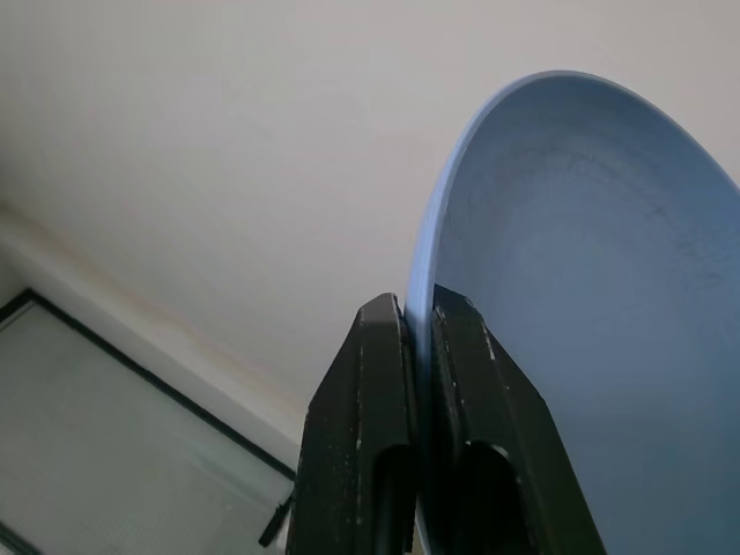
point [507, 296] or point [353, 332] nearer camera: point [353, 332]
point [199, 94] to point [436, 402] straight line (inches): 34
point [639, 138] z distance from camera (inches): 7
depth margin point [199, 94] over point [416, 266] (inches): 28
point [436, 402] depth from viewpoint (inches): 3
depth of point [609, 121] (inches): 6
